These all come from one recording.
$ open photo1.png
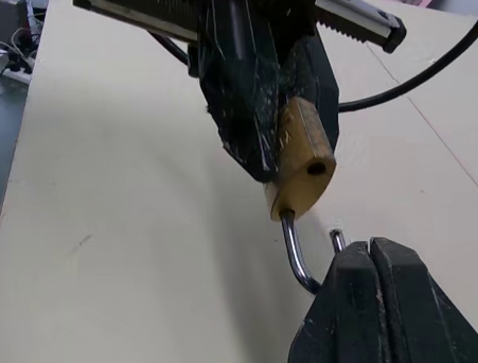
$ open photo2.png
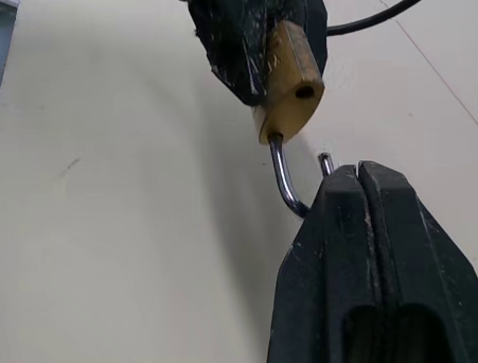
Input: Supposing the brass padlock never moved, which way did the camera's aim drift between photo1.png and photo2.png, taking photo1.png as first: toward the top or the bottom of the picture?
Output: the bottom
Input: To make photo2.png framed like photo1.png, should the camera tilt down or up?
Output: up
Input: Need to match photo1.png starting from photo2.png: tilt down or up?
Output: up
